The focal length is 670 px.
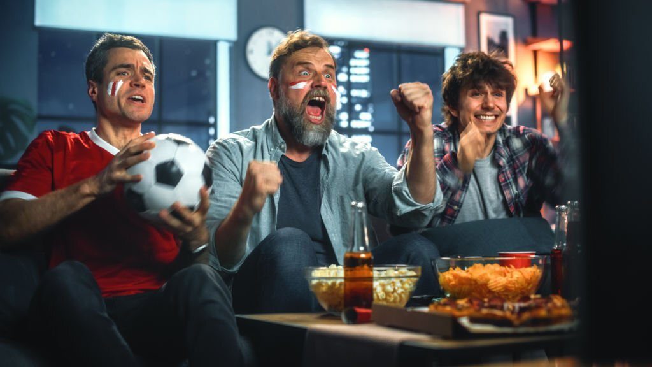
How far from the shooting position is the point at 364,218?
106 centimetres

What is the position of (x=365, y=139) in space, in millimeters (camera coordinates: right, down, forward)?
(381, -418, 6398)

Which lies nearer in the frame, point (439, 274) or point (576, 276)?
point (576, 276)

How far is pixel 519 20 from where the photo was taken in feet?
23.2

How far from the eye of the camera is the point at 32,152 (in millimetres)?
1499

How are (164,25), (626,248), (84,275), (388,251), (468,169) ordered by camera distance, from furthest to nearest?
(164,25)
(468,169)
(388,251)
(84,275)
(626,248)

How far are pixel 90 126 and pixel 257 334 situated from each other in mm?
4929

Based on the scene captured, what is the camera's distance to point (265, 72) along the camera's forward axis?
19.1 feet

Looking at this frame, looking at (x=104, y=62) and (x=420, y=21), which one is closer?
(x=104, y=62)

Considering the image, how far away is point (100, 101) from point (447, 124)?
121cm

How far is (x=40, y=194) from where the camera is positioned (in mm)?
1452

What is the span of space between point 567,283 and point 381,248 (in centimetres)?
56

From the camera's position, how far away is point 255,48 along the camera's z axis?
5816mm

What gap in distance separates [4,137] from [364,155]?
12.9ft

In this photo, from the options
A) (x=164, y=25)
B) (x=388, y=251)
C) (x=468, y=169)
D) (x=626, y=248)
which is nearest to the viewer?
(x=626, y=248)

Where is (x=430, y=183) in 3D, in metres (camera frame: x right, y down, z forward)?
(0.28, 0.00, 1.77)

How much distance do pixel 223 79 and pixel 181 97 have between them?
8.09m

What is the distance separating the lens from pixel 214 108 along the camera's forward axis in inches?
228

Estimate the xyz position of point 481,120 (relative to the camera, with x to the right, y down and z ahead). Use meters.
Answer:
(0.53, -0.22, 2.29)

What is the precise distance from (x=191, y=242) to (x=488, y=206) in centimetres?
106

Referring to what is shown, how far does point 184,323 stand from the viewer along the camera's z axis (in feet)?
3.89

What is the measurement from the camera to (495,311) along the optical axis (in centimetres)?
82

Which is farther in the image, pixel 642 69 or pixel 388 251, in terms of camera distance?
pixel 388 251
